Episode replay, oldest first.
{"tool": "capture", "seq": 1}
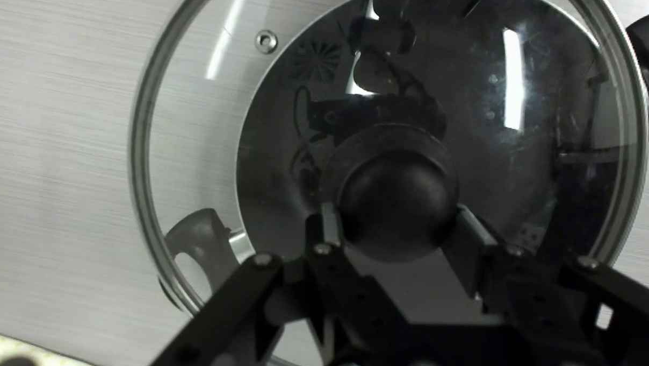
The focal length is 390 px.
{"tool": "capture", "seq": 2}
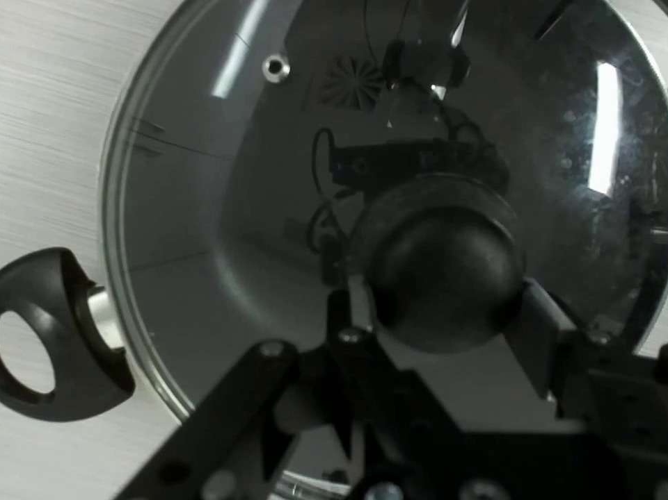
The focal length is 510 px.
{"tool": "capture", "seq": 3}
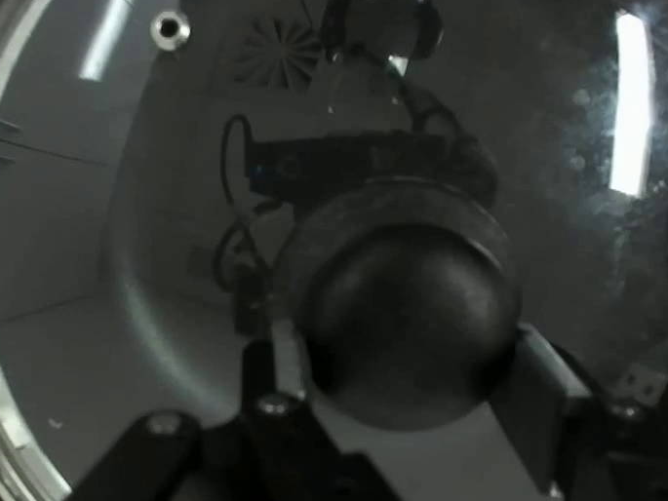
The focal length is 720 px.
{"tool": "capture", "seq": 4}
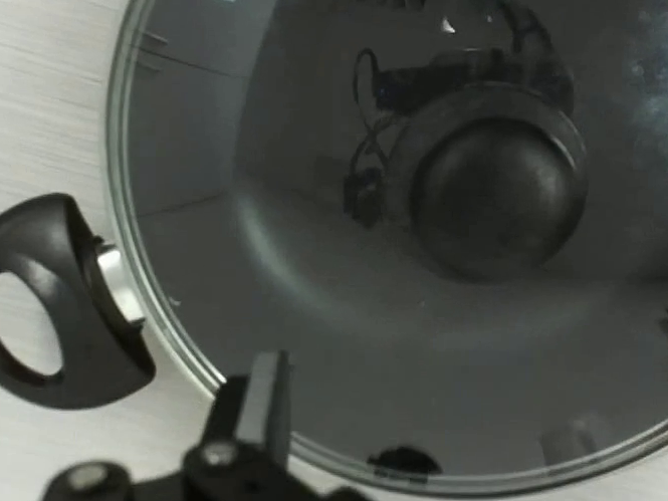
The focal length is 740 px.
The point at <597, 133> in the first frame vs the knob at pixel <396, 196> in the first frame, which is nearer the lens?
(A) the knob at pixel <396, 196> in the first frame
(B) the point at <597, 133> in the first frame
A

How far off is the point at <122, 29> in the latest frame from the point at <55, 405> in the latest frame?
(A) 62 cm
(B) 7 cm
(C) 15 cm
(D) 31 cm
C

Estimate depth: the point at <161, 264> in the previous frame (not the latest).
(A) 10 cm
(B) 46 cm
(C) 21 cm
C

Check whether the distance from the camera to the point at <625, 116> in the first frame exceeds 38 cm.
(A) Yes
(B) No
B

